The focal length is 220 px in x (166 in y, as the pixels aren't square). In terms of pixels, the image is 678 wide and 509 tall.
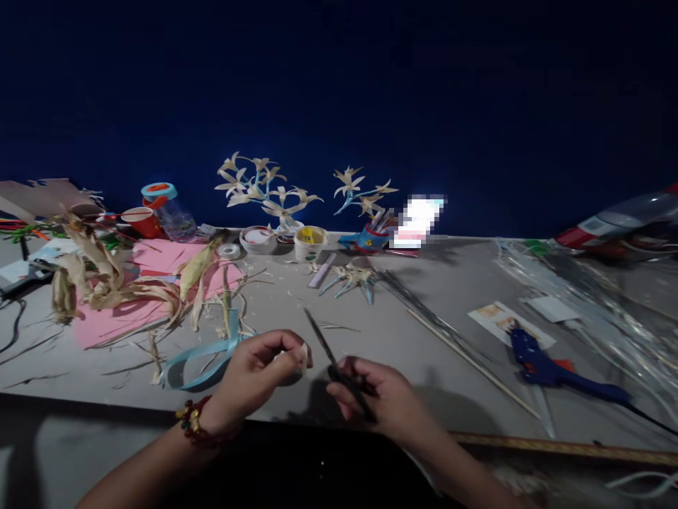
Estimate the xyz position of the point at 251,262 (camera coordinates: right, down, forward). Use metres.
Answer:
(-0.202, 0.026, 0.485)

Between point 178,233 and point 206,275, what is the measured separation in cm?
16.4

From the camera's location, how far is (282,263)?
504 mm

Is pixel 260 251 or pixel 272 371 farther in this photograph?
pixel 260 251

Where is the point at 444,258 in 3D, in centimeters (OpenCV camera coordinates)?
(23.3, 1.2, 62.5)

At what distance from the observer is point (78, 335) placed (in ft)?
0.92

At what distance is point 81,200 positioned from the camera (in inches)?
14.34

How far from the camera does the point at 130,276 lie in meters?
0.38

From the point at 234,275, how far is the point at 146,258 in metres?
0.23

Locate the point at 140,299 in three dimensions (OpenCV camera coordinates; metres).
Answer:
(-0.377, 0.118, 0.339)

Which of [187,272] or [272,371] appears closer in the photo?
[272,371]

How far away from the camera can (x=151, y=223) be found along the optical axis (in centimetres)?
43.8

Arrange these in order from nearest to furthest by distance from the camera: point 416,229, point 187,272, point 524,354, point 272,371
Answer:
point 272,371 < point 187,272 < point 524,354 < point 416,229

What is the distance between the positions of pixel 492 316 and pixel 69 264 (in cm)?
86.6

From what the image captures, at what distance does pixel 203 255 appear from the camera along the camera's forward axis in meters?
0.44

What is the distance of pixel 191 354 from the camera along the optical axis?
31.4cm

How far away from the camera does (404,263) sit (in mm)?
580

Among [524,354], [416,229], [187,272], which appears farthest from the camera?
[416,229]

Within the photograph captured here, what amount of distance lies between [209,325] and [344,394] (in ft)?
0.89

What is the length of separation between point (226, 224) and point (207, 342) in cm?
38.7

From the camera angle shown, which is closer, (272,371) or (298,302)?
(272,371)

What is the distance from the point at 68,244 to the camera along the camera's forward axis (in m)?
0.39

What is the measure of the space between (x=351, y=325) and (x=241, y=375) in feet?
0.85
